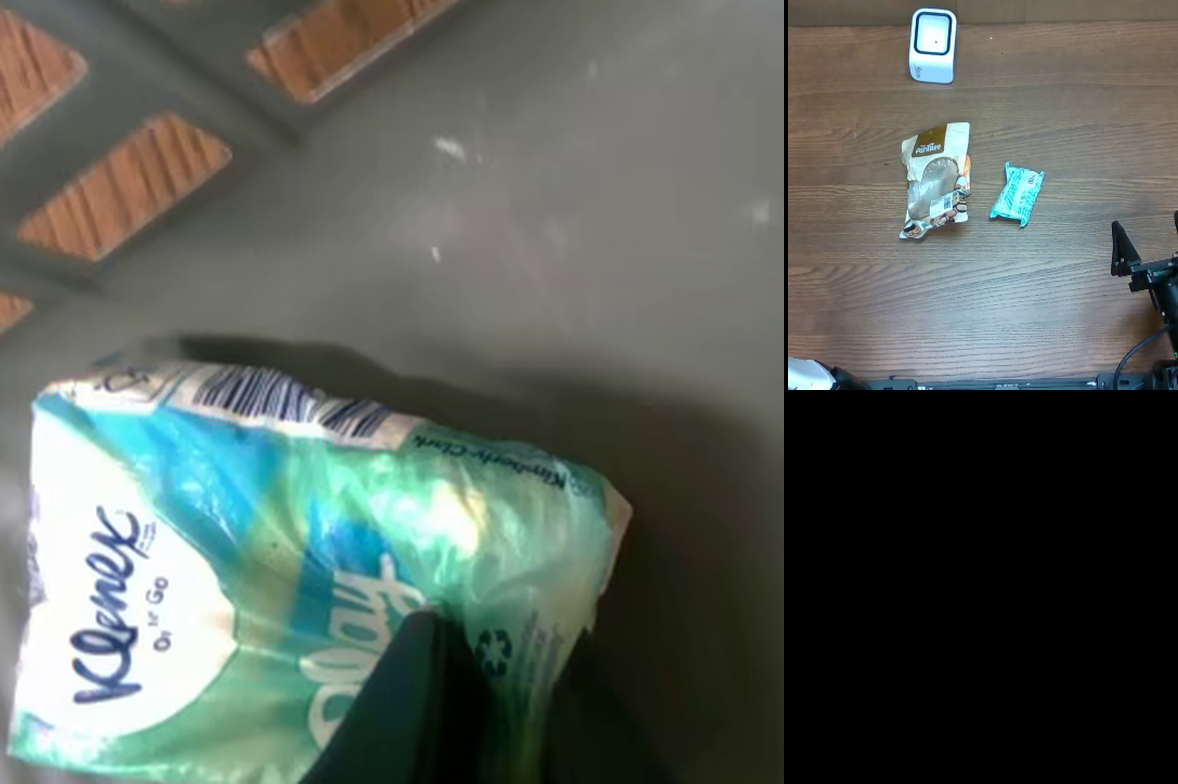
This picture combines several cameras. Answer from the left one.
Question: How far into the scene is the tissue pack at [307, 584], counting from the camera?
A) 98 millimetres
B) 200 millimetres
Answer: A

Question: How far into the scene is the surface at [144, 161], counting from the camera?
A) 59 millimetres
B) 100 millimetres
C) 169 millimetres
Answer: B

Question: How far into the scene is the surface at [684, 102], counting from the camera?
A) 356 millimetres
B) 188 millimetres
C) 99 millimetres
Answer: C

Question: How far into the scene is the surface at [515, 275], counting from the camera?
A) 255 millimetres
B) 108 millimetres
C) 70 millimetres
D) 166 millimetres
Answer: B

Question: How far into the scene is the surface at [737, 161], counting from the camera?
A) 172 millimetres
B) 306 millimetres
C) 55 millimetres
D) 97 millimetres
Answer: D

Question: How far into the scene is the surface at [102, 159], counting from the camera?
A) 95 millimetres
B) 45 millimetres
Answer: A

